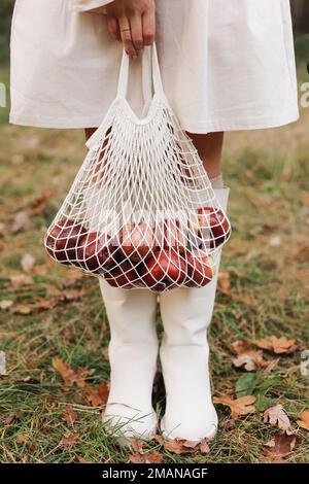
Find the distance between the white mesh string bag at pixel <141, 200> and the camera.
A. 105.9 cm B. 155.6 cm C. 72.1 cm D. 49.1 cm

B

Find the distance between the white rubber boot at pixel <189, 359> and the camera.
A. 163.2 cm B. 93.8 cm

A

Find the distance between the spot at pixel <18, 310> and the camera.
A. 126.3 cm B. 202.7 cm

B

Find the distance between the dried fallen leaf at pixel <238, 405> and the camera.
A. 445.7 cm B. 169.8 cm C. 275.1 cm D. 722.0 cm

B

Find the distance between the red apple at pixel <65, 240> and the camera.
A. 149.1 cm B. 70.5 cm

A

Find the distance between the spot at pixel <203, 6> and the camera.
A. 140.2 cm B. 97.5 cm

A

